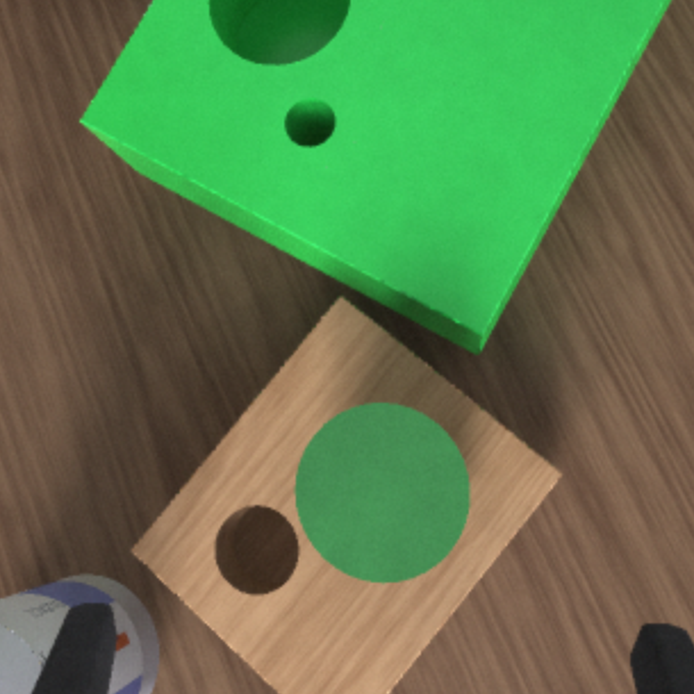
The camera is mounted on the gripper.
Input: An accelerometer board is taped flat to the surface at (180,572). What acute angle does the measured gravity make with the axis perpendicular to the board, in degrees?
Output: 0 degrees
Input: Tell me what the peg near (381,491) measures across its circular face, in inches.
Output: 1.5 inches
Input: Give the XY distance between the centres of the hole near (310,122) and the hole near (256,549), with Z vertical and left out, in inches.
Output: 4.4 inches
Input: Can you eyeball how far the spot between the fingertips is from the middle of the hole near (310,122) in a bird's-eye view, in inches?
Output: 4.4 inches
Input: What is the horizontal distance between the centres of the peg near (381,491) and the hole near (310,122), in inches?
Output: 3.8 inches
